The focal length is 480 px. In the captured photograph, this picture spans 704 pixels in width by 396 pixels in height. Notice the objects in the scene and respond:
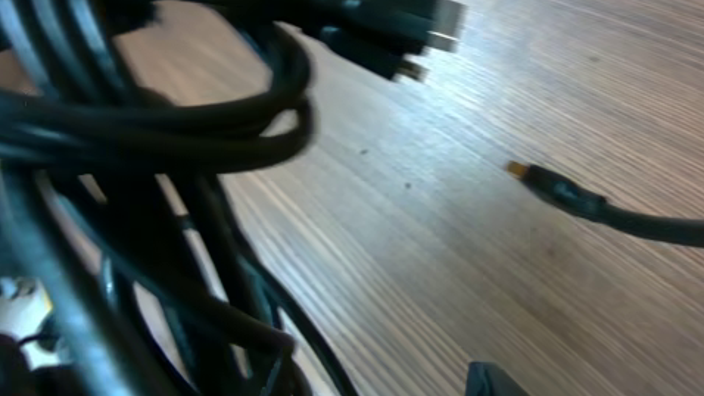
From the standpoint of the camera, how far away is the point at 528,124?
0.320m

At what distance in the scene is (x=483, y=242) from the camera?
318mm

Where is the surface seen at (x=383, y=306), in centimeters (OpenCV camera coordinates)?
(2.4, 8.0, 34.7)

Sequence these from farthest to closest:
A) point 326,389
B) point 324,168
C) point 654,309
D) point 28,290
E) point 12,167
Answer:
point 28,290 → point 324,168 → point 326,389 → point 654,309 → point 12,167

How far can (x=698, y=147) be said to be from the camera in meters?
0.263

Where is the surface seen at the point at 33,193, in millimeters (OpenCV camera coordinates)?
(-49, -1, 77)

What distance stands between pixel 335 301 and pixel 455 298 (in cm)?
9.8

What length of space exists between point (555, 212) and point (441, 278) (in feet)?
0.291

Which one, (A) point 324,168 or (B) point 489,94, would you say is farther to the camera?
(A) point 324,168

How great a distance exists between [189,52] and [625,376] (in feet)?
1.678

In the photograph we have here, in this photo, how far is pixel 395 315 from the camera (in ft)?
1.115

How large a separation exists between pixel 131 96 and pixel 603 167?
0.912ft

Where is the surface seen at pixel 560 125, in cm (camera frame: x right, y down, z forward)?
(13.8, -4.8, 30.9)

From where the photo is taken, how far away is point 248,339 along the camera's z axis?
3.90 inches

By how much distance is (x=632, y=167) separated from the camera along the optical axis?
279mm

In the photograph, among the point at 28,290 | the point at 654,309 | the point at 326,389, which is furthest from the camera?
the point at 28,290

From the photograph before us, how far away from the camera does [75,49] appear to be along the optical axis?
3.68 inches

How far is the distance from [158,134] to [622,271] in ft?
0.897

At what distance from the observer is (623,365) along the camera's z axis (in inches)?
10.16

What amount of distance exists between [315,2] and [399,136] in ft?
0.843

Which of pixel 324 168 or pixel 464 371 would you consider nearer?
pixel 464 371

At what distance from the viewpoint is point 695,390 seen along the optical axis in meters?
0.238

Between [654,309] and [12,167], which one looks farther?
[654,309]
